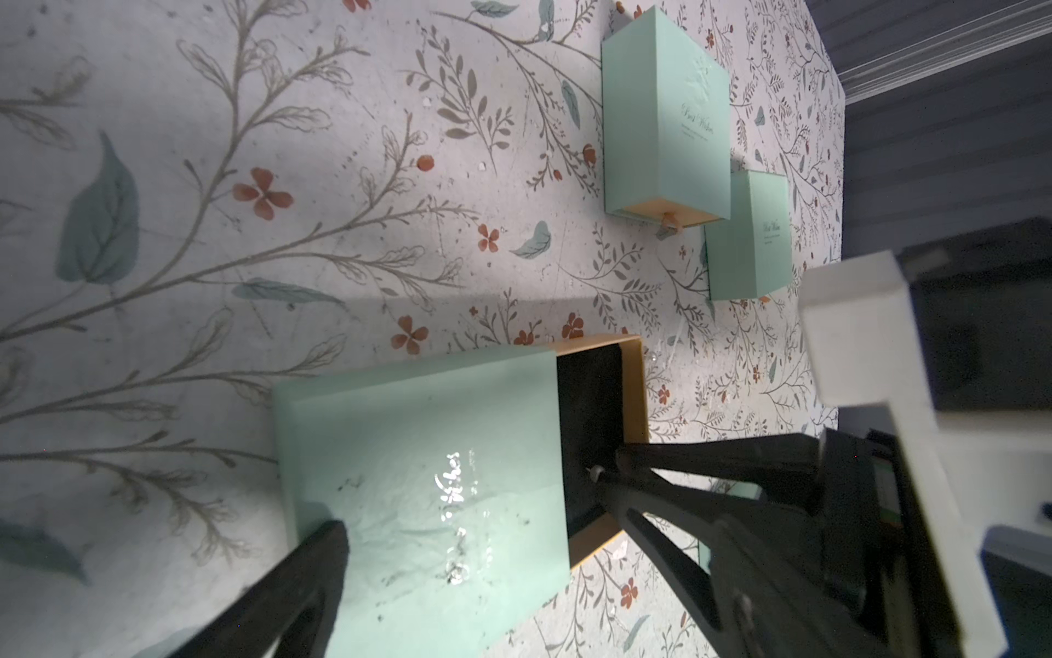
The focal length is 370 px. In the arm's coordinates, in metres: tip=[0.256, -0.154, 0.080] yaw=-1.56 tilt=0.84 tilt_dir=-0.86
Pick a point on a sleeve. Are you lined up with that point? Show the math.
Sleeve: at (421, 478)
Going straight down, the gripper lands at: (471, 505)
Error right in the image ≈ -0.017 m
Error up in the image ≈ 0.011 m
Image right, in the arm's axes = (cos(yaw), sin(yaw)) = (cos(-1.56), sin(-1.56)) = (0.011, -1.000)
Image up, in the arm's axes = (-sin(yaw), cos(yaw)) = (1.000, 0.011)
Move = error right · image right + error up · image up = -0.017 · (0.011, -1.000) + 0.011 · (1.000, 0.011) = (0.011, 0.017) m
New position = tip + move = (0.256, -0.154) + (0.011, 0.017) = (0.267, -0.137) m
Distance to move = √(0.011² + 0.017²) = 0.02025 m
Lined up (within 0.02 m)? 0.02025 ≥ 0.02, so no
